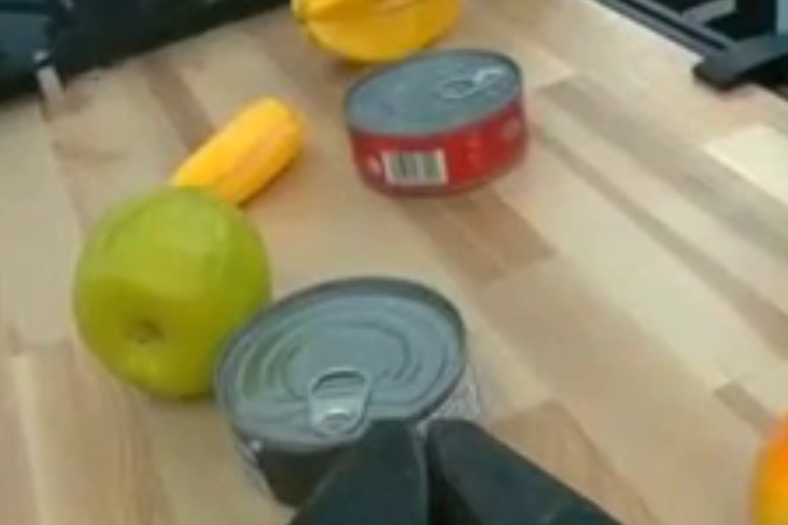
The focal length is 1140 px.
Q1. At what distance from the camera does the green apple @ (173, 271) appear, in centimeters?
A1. 39.2

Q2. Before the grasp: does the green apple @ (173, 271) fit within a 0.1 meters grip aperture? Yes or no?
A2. Yes.

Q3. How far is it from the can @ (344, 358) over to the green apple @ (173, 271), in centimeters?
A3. 6.7

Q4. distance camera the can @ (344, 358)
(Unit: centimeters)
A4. 38.1

